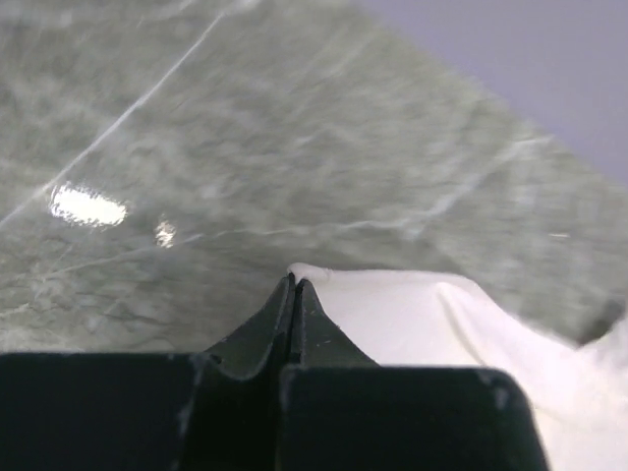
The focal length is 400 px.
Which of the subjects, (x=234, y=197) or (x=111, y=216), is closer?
(x=111, y=216)

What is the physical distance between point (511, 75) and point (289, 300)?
0.33 m

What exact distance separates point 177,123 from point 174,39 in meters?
0.06

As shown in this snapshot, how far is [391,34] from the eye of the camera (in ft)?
1.07

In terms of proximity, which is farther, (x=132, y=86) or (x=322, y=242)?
(x=322, y=242)

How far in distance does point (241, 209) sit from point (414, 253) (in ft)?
0.50

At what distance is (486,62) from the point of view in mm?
344

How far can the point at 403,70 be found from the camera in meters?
0.33

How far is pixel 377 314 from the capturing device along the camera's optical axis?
0.32m

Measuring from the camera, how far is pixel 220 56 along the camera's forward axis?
0.888 ft

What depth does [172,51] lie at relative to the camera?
0.26 meters

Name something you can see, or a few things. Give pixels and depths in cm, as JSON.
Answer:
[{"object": "cream cloth", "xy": [427, 331], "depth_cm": 33.3}]

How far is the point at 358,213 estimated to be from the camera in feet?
1.04

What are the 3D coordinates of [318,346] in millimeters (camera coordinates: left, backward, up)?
(-1, -84, -23)

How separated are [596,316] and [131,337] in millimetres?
481

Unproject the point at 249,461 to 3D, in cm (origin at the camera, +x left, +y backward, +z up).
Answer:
(1.0, -6.0, -3.4)

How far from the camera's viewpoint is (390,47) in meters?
0.33
